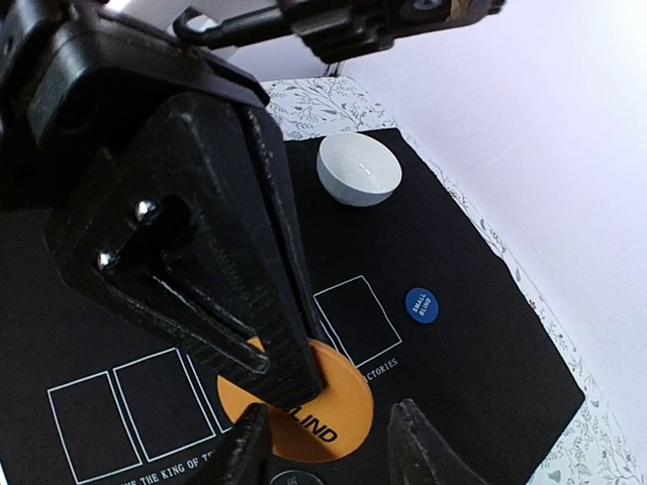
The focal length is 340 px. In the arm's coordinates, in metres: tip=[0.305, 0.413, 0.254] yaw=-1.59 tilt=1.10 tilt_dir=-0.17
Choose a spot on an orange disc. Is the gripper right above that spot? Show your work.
Orange disc: pixel (325, 429)
Where the gripper would land: (329, 416)
Error right in the picture ≈ -0.001 m
Error up in the picture ≈ -0.004 m
Picture right, in the arm's axes = (cos(yaw), sin(yaw)) = (cos(-1.59), sin(-1.59)) = (-0.019, -1.000)
Picture up, in the arm's axes = (-sin(yaw), cos(yaw)) = (1.000, -0.019)
Move = error right · picture right + error up · picture up = -0.001 · (-0.019, -1.000) + (-0.004) · (1.000, -0.019) = (-0.004, 0.001) m
Goal = tip + move = (0.305, 0.413) + (-0.004, 0.001) = (0.301, 0.414) m
Distance to move = √((-0.004)² + 0.001²) = 0.004 m
Lined up (within 0.02 m)? 0.004 < 0.02, so yes
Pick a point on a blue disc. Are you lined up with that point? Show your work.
Blue disc: pixel (423, 308)
Where the gripper would land: (329, 416)
Error right in the picture ≈ 0.196 m
Error up in the picture ≈ 0.165 m
Picture right, in the arm's axes = (cos(yaw), sin(yaw)) = (cos(-1.59), sin(-1.59)) = (-0.019, -1.000)
Picture up, in the arm's axes = (-sin(yaw), cos(yaw)) = (1.000, -0.019)
Move = error right · picture right + error up · picture up = 0.196 · (-0.019, -1.000) + 0.165 · (1.000, -0.019) = (0.161, -0.199) m
Goal = tip + move = (0.305, 0.413) + (0.161, -0.199) = (0.466, 0.214) m
Distance to move = √(0.161² + (-0.199)²) = 0.256 m
Lined up (within 0.02 m)? 0.256 ≥ 0.02, so no
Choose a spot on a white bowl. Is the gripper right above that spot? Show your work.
White bowl: pixel (360, 172)
Where the gripper would land: (329, 416)
Error right in the picture ≈ 0.116 m
Error up in the picture ≈ 0.360 m
Picture right, in the arm's axes = (cos(yaw), sin(yaw)) = (cos(-1.59), sin(-1.59)) = (-0.019, -1.000)
Picture up, in the arm's axes = (-sin(yaw), cos(yaw)) = (1.000, -0.019)
Move = error right · picture right + error up · picture up = 0.116 · (-0.019, -1.000) + 0.360 · (1.000, -0.019) = (0.358, -0.123) m
Goal = tip + move = (0.305, 0.413) + (0.358, -0.123) = (0.663, 0.290) m
Distance to move = √(0.358² + (-0.123)²) = 0.379 m
Lined up (within 0.02 m)? 0.379 ≥ 0.02, so no
